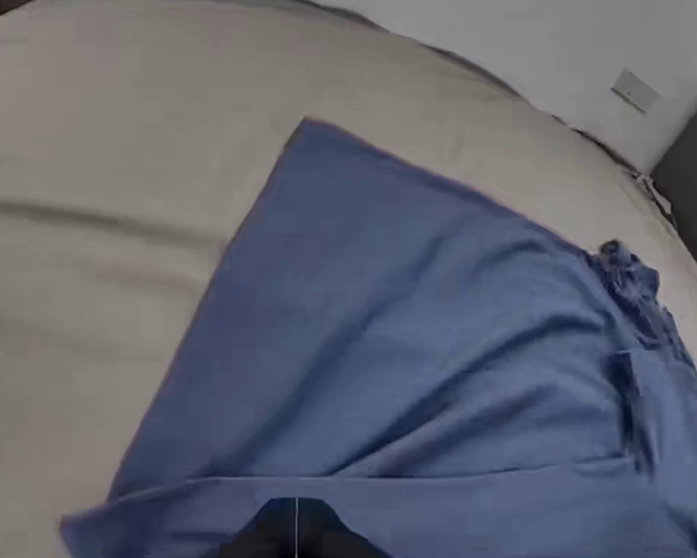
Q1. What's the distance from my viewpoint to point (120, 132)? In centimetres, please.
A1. 34.7 cm

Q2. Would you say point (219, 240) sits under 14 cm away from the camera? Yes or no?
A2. No

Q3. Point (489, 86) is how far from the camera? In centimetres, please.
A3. 108.9 cm

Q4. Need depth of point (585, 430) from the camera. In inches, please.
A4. 12.9 in

